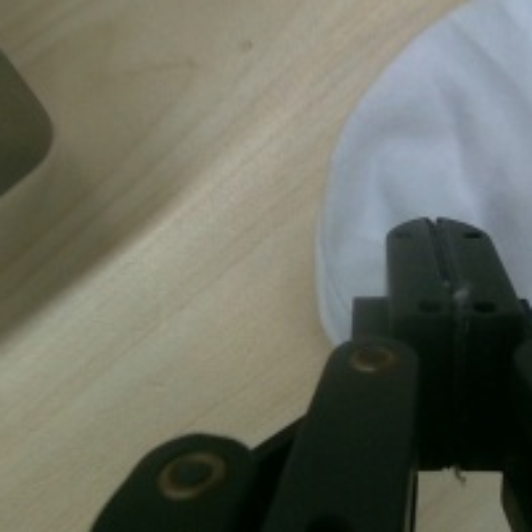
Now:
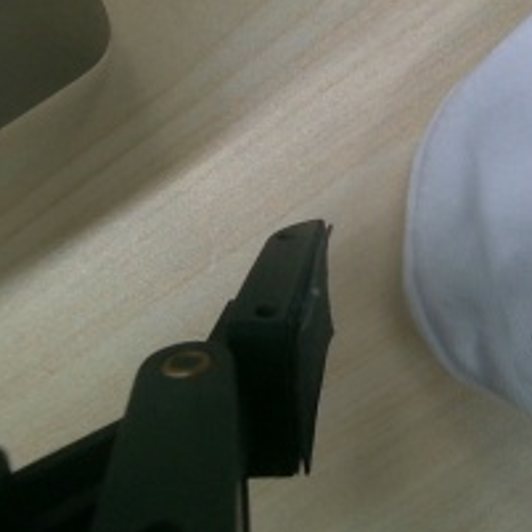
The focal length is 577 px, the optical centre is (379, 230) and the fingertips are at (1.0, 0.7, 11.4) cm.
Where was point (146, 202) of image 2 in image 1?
[100, 275]
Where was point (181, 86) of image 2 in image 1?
[120, 170]
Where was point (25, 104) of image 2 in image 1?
out of view
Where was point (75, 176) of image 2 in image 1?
[35, 258]
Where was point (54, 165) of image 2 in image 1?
[16, 250]
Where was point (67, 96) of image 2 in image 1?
[22, 189]
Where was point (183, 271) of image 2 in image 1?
[138, 331]
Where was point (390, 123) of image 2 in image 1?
[306, 185]
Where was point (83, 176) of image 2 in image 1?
[42, 257]
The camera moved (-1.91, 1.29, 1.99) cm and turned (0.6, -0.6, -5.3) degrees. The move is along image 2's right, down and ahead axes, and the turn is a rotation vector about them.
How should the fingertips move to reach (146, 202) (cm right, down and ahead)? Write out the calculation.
Same point in image 1: (100, 275)
Lens distortion: small
Corrected for the turn = (100, 275) rotated by (-0.6, 0.6, 5.3) degrees = (104, 255)
Shift in y = 255 - 202 = 53 px
Pixels from centre = 255 - 230 = 25 px
Depth = (focal length * move down - pixels from centre * move ahead) / shift = (577 * 1.29 - 25 * 1.99) / 53 = (744.33 - 49.75) / 53 = 694.58 / 53 = 13.1 cm
Right of the camera = (x - centre x) * depth / focal length = (146 - 379) * 13.1 / 577 = -5.3 cm
Down from the camera = (y - centre y) * depth / focal length = (202 - 230) * 13.1 / 577 = -0.6 cm
Offset = (right, down, depth) - fingertips = (-5.3, -0.6, 13.1) - (1.0, 0.7, 11.4) = (-6.3, -1.3, 1.7) cm
If I closed now, would that point be between the fingertips? no
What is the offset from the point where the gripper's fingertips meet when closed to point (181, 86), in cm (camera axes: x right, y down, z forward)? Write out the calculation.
Same point in image 1: (120, 170)
Lens distortion: small
Corrected for the turn = (120, 170) rotated by (-0.6, 0.6, 5.3) degrees = (134, 153)
Shift in y = 153 - 86 = 67 px
Pixels from centre = 153 - 230 = -77 px
Depth = (focal length * move down - pixels from centre * move ahead) / shift = (577 * 1.29 - (-77) * 1.99) / 67 = (744.33 - (-153.23)) / 67 = 897.56 / 67 = 13.4 cm
Right of the camera = (x - centre x) * depth / focal length = (181 - 379) * 13.4 / 577 = -4.6 cm
Down from the camera = (y - centre y) * depth / focal length = (86 - 230) * 13.4 / 577 = -3.3 cm
Offset = (right, down, depth) - fingertips = (-4.6, -3.3, 13.4) - (1.0, 0.7, 11.4) = (-5.6, -4.0, 2.0) cm
If I closed now, would that point be between the fingertips? no
